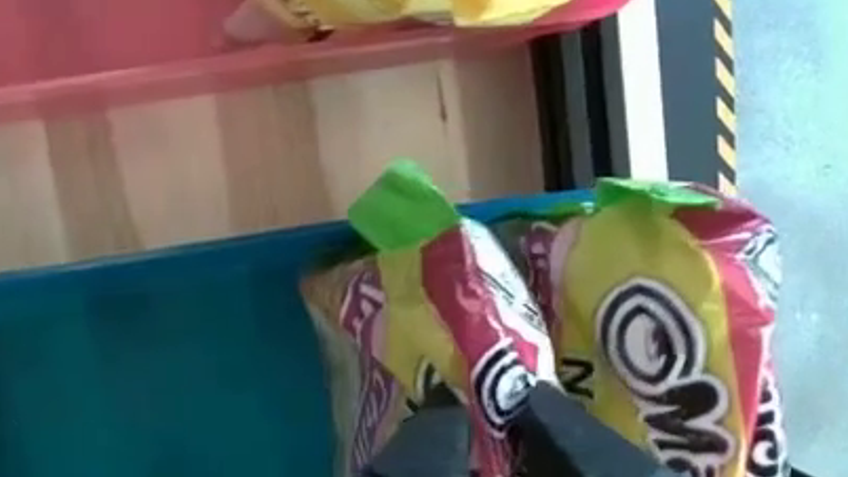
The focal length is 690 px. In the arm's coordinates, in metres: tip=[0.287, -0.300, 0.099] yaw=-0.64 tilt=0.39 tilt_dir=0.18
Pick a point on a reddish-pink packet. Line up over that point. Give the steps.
Reddish-pink packet: pixel (452, 317)
Where the gripper would land: (377, 331)
Gap right in the picture ≈ -0.007 m (as if seen from straight overhead; perspective puts the point's pixel right of the landing spot)
Gap up in the picture ≈ 0.015 m
Picture right, in the arm's axes = (cos(yaw), sin(yaw)) = (cos(-0.64), sin(-0.64)) = (0.802, -0.597)
Picture up, in the arm's axes = (-sin(yaw), cos(yaw)) = (0.597, 0.802)
Move = gap right * picture right + gap up * picture up = -0.007 * (0.802, -0.597) + 0.015 * (0.597, 0.802) = (0.003, 0.016) m
Goal = tip + move = (0.287, -0.300) + (0.003, 0.016) = (0.290, -0.284) m
Length of the move = sqrt(0.003^2 + 0.016^2) = 0.016 m
Lined up before moving (within 0.02 m)? 0.016 < 0.02, so yes
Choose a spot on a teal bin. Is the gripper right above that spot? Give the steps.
Teal bin: pixel (62, 402)
Where the gripper would land: (377, 331)
Gap right in the picture ≈ -0.088 m
Gap up in the picture ≈ -0.018 m
Picture right, in the arm's axes = (cos(yaw), sin(yaw)) = (cos(-0.64), sin(-0.64)) = (0.802, -0.597)
Picture up, in the arm's axes = (-sin(yaw), cos(yaw)) = (0.597, 0.802)
Move = gap right * picture right + gap up * picture up = -0.088 * (0.802, -0.597) + (-0.018) * (0.597, 0.802) = (-0.081, 0.038) m
Goal = tip + move = (0.287, -0.300) + (-0.081, 0.038) = (0.206, -0.262) m
Length of the move = sqrt((-0.081)^2 + 0.038^2) = 0.089 m
Lined up (within 0.02 m)? 0.089 >= 0.02, so no
